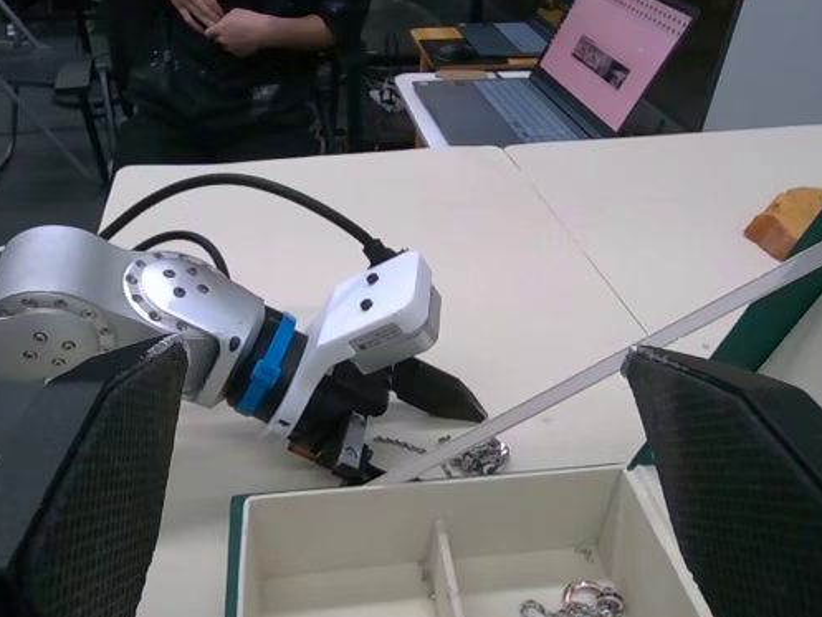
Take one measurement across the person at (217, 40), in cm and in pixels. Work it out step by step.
Real size ≈ 49.7 cm
Endpoints: (109, 40), (359, 40)
Size in the image = 359 - 109 = 250 px
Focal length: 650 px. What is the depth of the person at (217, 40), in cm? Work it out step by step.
Distance from the camera = focal length * real size / size in the image = 650 * 49.7 / 250 = 129.2 cm
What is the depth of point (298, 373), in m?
0.29
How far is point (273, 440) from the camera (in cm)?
36.0
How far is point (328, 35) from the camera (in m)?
1.29
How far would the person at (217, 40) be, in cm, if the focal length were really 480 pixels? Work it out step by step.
Distance from the camera = focal length * real size / size in the image = 480 * 49.7 / 250 = 95.4 cm
